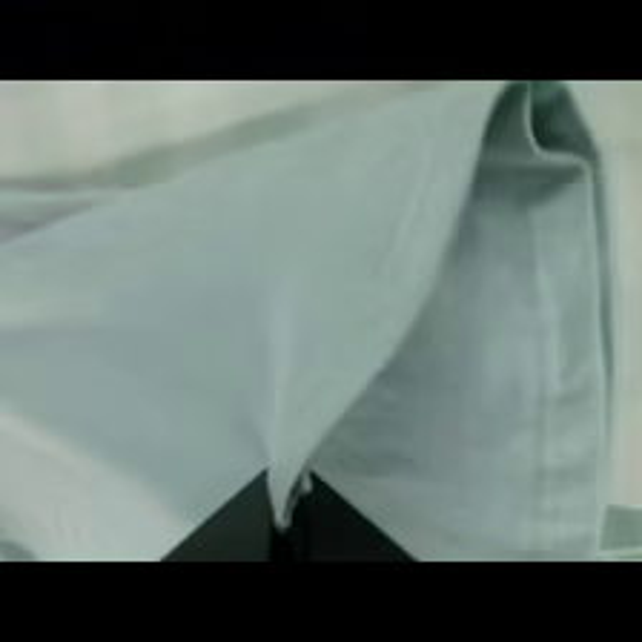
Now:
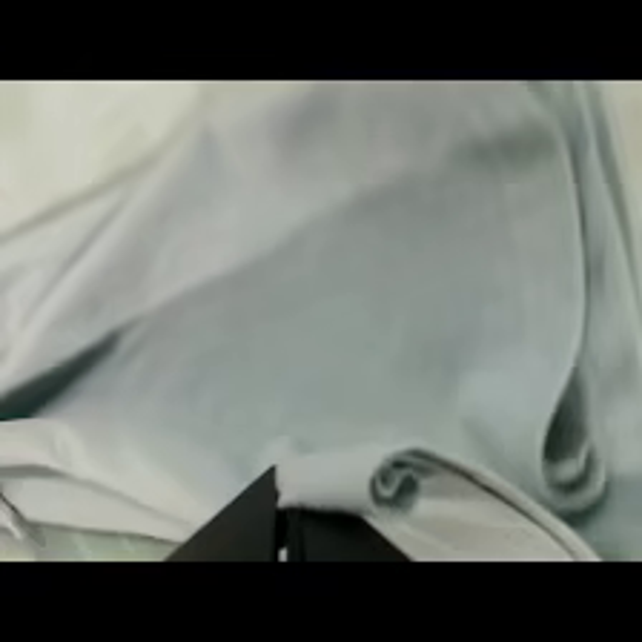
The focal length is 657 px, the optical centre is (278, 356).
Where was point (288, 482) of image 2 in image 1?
moved
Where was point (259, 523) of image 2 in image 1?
on the gripper
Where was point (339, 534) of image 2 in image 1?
on the gripper
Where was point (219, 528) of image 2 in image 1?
on the gripper
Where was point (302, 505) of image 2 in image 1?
on the gripper
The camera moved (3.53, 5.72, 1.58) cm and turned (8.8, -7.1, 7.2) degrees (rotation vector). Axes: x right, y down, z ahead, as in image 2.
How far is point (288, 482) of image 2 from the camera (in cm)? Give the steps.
Match in image 1: it moved, so can't triangulate
Depth ~ 17.9 cm
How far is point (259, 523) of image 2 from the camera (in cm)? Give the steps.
Match in image 1: it moves with the camera, so can't triangulate
Depth ~ 15.1 cm
